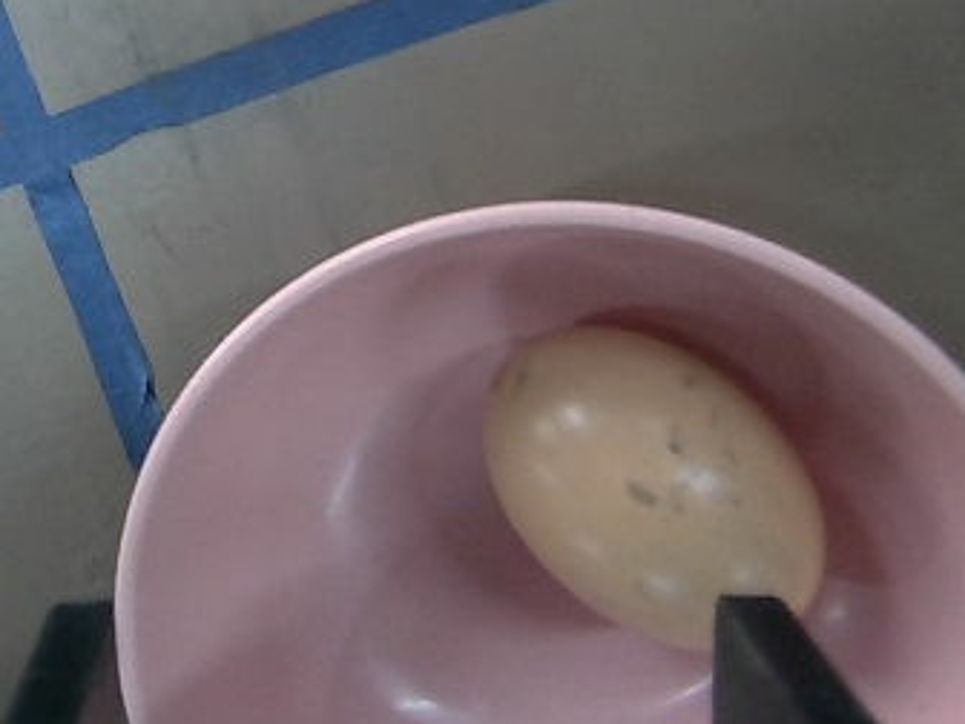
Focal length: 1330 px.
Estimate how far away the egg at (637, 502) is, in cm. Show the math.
Physical span ≈ 3.9 cm
Edges: (560, 580), (744, 395)
Span in pixels = sqrt((744 - 560)^2 + (580 - 395)^2) = 261 px
Depth = focal length * physical span / span in pixels = 1330 * 3.9 / 261 = 19.9 cm
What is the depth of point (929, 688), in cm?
18.6
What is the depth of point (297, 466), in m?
0.22
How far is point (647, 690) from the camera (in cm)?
22.3
